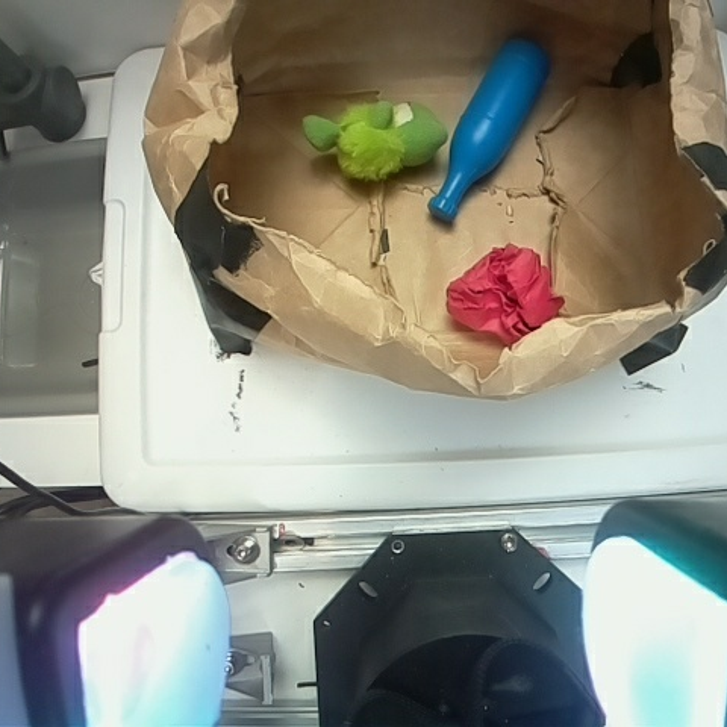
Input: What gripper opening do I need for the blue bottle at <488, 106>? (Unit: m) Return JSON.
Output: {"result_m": 0.035}
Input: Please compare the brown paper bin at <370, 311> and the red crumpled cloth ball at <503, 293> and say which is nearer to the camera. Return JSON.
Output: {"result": "brown paper bin"}
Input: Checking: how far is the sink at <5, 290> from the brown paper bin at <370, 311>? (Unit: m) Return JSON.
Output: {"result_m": 0.298}
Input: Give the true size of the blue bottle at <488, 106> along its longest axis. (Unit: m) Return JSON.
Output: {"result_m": 0.118}
